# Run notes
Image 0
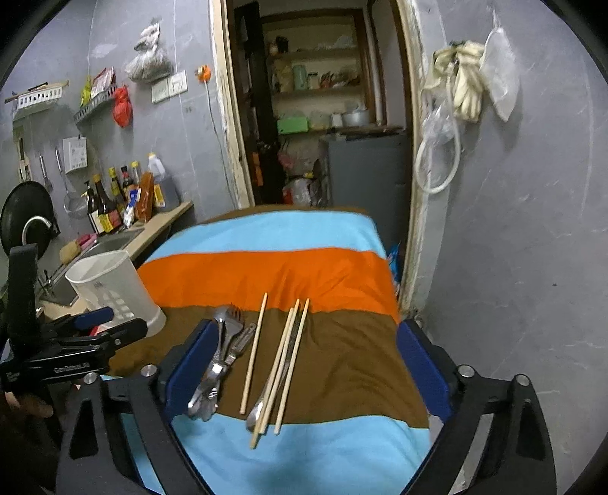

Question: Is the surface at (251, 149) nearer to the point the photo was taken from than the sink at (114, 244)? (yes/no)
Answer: No.

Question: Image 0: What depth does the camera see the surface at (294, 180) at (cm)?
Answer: 187.6 centimetres.

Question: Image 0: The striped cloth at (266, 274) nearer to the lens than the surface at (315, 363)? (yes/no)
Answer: No.

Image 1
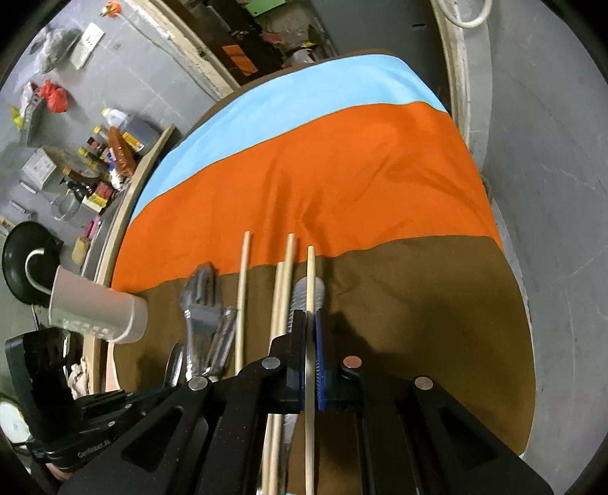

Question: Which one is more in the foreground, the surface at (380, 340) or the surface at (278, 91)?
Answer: The surface at (380, 340).

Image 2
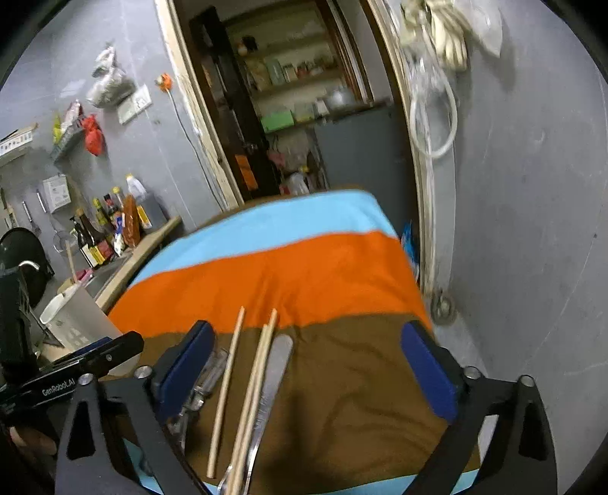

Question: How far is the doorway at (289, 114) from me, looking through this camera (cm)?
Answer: 160.0 centimetres.

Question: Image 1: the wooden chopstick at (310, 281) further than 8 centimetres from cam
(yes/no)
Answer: Yes.

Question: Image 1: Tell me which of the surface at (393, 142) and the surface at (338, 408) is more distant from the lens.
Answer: The surface at (393, 142).

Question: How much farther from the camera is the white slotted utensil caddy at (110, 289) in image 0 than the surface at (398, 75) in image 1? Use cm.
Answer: 4.8 centimetres.

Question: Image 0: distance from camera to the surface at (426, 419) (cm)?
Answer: 18.5 centimetres.

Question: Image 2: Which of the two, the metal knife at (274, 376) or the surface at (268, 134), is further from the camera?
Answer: The surface at (268, 134).

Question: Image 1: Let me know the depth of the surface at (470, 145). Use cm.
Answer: 68.8 centimetres.

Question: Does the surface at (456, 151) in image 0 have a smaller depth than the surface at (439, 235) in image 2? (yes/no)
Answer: Yes.

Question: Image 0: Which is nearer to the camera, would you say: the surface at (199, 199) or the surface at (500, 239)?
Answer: The surface at (500, 239).

